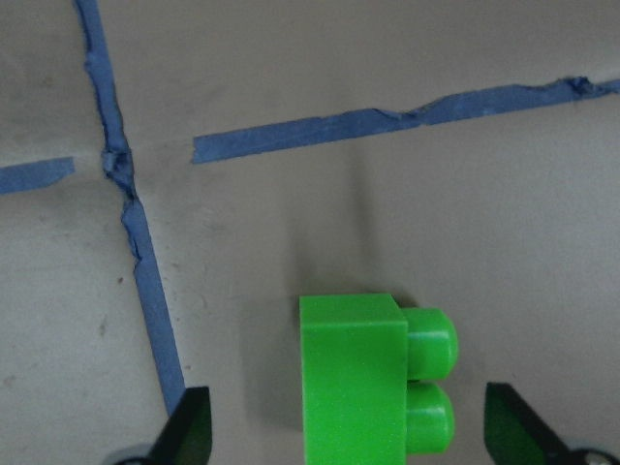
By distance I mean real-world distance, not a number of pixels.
| spatial distance pixel [93, 288] to pixel [420, 194] | 138mm |
| range pixel [209, 33] to pixel [186, 214] | 69mm |
| d(pixel [259, 306], pixel [12, 150]) | 113mm |
| depth to pixel [420, 194] | 180mm |
